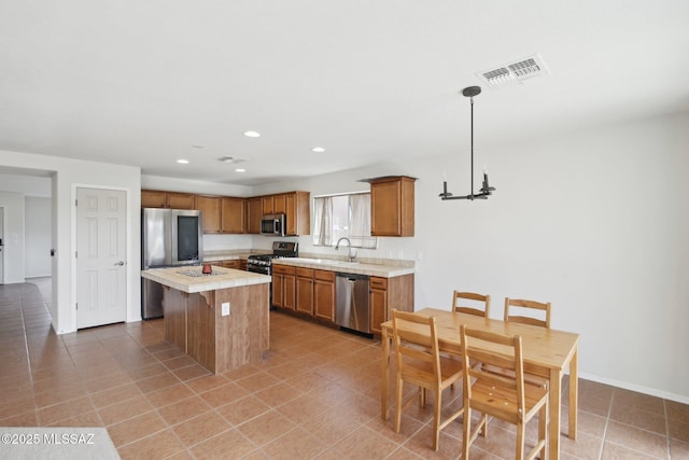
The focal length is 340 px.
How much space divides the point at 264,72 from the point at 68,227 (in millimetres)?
4202

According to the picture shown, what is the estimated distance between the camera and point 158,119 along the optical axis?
9.77 feet

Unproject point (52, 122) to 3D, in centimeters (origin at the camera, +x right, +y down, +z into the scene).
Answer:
(-263, -97, 304)

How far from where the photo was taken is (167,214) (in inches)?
220

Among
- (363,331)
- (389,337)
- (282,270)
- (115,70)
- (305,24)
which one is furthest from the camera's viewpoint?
(282,270)

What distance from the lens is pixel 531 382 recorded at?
236cm

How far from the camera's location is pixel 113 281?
5.02m

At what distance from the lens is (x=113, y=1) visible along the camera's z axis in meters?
1.45

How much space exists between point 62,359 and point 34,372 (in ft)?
1.17

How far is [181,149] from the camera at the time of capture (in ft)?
13.3

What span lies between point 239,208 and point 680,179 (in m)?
6.59

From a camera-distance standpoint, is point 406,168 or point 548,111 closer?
point 548,111

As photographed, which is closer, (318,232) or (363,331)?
(363,331)

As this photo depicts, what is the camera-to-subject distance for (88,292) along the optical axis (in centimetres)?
480

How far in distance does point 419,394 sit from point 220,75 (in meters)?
2.84

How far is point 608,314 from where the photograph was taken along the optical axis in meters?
3.17

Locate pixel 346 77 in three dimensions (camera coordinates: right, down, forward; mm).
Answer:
(10, -981, 2164)

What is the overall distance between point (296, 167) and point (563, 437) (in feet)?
14.4

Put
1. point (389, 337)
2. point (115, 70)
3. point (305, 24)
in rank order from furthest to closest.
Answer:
point (389, 337) → point (115, 70) → point (305, 24)

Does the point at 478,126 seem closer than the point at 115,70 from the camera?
No

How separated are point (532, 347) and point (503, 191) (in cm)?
216

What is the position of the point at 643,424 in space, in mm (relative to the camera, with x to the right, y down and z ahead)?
(2252, 1469, 2541)

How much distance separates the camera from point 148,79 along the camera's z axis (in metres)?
2.19
